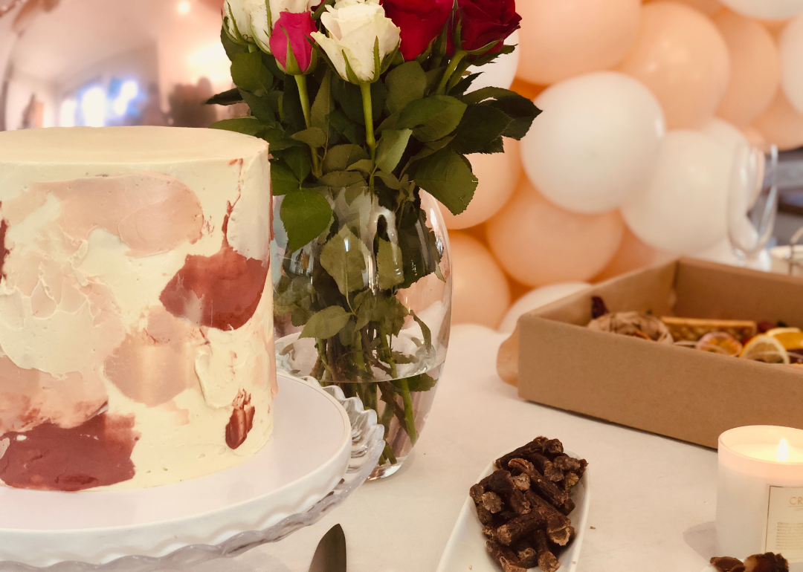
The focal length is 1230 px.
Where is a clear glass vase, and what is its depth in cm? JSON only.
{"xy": [370, 308], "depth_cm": 110.3}
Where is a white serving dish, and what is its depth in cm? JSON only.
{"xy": [474, 539], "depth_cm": 106.3}
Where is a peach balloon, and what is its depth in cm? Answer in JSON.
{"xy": [552, 240], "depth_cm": 182.3}
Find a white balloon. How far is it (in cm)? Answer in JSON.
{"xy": [593, 142], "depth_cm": 165.5}
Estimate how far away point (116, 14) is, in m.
1.39
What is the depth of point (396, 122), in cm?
106.6
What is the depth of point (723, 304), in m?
1.60
